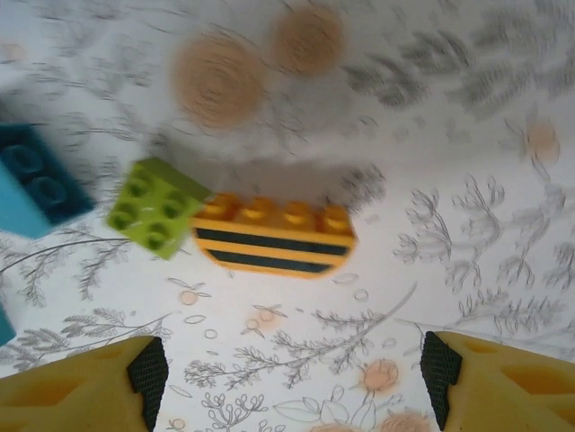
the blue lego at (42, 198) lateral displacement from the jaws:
left by 101 mm
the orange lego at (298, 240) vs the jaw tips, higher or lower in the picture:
higher
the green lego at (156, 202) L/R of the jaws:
left
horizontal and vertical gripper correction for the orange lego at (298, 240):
right by 2 mm and up by 8 mm
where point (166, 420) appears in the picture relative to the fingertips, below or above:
below
